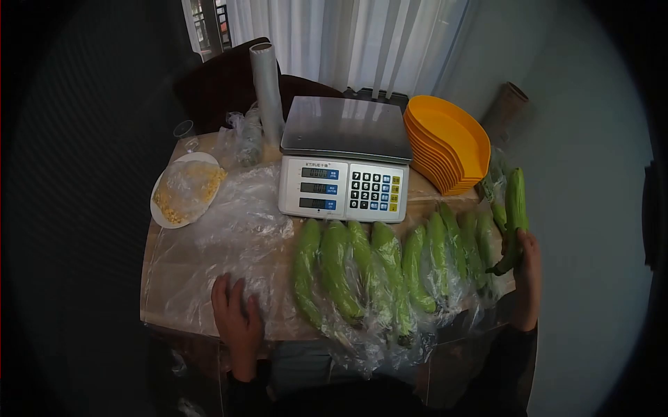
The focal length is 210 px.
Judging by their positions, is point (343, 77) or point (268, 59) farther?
point (343, 77)

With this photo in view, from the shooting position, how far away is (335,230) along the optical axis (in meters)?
0.422

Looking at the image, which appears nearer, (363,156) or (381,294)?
(381,294)

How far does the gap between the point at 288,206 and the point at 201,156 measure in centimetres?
33.1

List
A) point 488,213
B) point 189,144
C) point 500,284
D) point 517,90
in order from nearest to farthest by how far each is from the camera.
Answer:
1. point 500,284
2. point 488,213
3. point 189,144
4. point 517,90

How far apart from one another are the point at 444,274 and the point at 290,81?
64.68 inches

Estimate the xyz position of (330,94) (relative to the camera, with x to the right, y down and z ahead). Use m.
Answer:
(-0.016, -0.927, 1.446)

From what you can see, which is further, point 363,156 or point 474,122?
point 474,122

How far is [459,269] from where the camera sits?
0.417 m

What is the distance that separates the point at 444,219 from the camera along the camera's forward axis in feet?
1.515

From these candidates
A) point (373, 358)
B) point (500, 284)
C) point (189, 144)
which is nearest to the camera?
point (373, 358)

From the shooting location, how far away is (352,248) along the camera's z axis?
0.423 m

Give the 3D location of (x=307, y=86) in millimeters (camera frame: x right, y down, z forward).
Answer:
(-197, -987, 1419)

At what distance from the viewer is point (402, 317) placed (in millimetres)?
363

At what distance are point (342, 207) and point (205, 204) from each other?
0.321 meters

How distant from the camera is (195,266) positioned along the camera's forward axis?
16.15 inches

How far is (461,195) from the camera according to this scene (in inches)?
21.76

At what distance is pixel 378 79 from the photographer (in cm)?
167.2

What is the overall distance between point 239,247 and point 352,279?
25.4cm

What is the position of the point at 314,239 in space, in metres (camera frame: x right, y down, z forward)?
(-0.036, 0.047, 0.426)

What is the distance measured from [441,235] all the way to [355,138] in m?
1.657

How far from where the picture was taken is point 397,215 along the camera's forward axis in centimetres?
46.0

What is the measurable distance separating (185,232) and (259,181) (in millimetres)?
232
